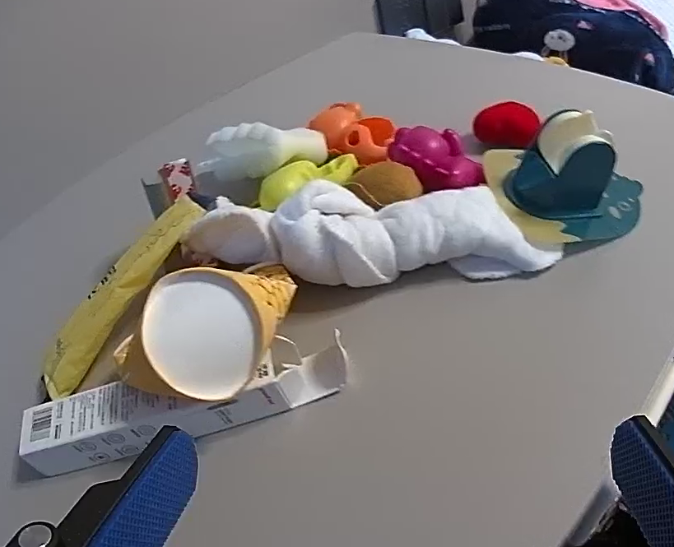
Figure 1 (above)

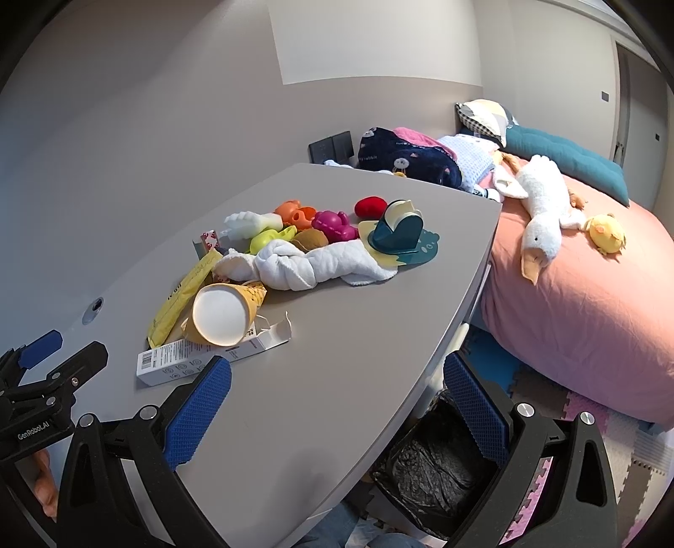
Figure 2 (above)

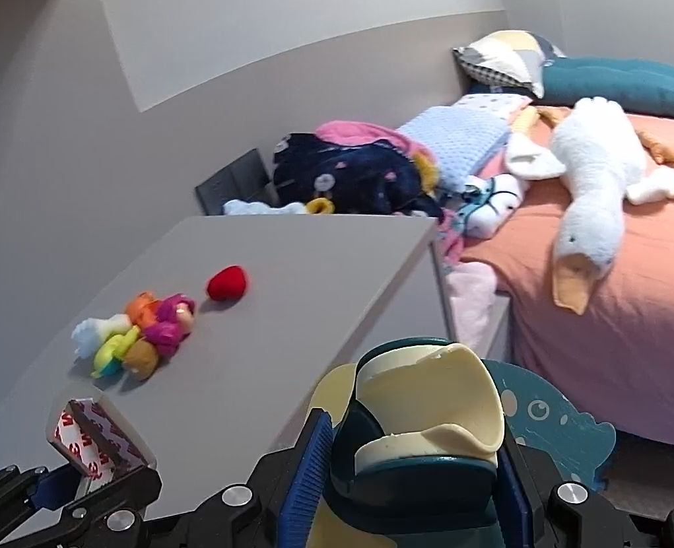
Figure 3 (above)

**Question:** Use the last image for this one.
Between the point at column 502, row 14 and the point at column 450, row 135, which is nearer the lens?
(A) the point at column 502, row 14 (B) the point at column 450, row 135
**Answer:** B

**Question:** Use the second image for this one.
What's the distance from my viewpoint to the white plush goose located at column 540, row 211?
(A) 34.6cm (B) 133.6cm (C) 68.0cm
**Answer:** C

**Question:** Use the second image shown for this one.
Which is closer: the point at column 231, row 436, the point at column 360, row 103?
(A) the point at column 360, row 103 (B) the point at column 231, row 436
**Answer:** B

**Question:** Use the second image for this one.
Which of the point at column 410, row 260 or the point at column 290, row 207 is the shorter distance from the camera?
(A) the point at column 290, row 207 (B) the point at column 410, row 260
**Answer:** B

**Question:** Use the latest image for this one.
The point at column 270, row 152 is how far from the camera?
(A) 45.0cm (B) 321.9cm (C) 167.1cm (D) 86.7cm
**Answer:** D

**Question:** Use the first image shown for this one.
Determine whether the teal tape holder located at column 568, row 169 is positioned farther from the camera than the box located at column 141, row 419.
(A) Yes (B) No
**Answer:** A

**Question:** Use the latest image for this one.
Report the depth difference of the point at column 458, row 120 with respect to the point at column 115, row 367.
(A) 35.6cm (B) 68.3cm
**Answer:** B

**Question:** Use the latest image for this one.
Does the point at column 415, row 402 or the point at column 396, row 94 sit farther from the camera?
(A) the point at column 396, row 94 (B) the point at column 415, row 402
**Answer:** A

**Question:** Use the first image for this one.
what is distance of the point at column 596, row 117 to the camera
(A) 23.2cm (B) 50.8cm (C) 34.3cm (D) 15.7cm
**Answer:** C

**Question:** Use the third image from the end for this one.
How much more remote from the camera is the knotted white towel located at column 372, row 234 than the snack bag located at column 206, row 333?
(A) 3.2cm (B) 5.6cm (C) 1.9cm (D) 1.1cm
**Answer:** B

